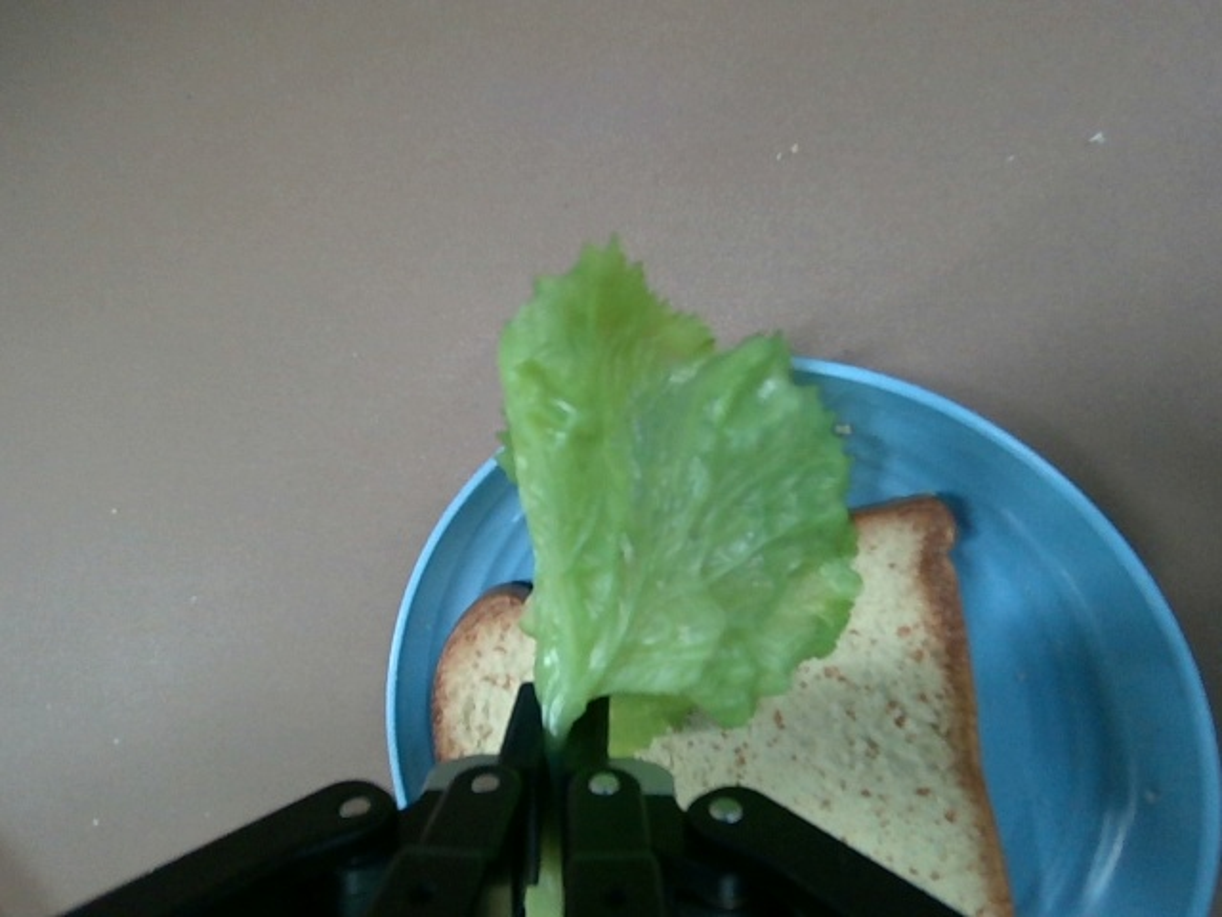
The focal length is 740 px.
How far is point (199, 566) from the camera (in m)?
0.263
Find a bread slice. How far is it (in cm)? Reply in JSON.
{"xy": [867, 749], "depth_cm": 16.8}
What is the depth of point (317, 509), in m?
0.247
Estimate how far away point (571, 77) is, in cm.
21.3
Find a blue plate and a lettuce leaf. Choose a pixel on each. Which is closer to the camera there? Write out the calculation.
Blue plate: pixel (1096, 726), depth ≈ 17.0 cm
Lettuce leaf: pixel (680, 476), depth ≈ 14.0 cm
Depths: 14.0 < 17.0
Answer: lettuce leaf
